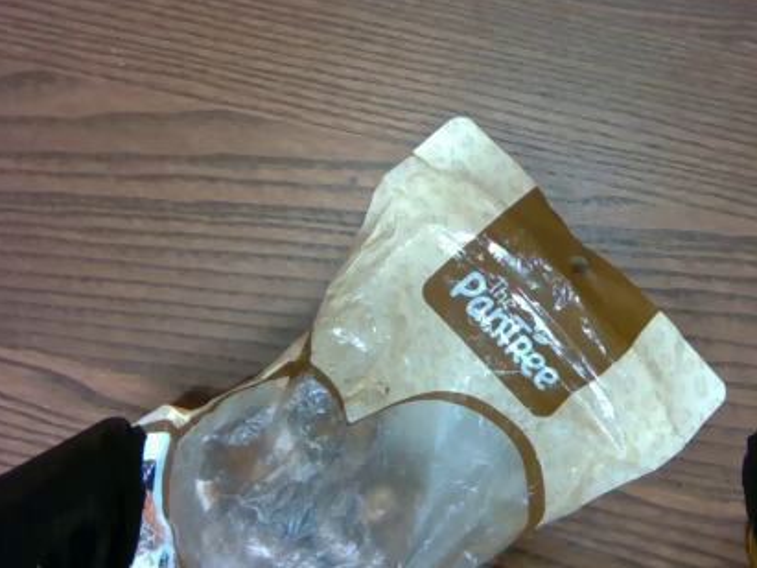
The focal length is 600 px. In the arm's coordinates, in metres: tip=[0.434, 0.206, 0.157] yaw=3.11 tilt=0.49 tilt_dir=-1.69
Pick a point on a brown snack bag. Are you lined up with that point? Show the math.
Brown snack bag: pixel (490, 386)
Spot straight below the gripper: (444, 346)
Offset right in the picture: about 0.017 m
Offset up in the picture: about -0.015 m
Picture right, in the arm's axes = (cos(yaw), sin(yaw)) = (cos(3.11), sin(3.11)) = (-1.000, 0.032)
Picture up, in the arm's axes = (-sin(yaw), cos(yaw)) = (-0.032, -1.000)
Move = offset right * picture right + offset up * picture up = 0.017 * (-1.000, 0.032) + (-0.015) * (-0.032, -1.000) = (-0.017, 0.016) m
Goal = tip + move = (0.434, 0.206) + (-0.017, 0.016) = (0.417, 0.222) m
Distance to move = sqrt((-0.017)^2 + 0.016^2) = 0.023 m
Lined up (within 0.02 m)? 0.023 >= 0.02, so no
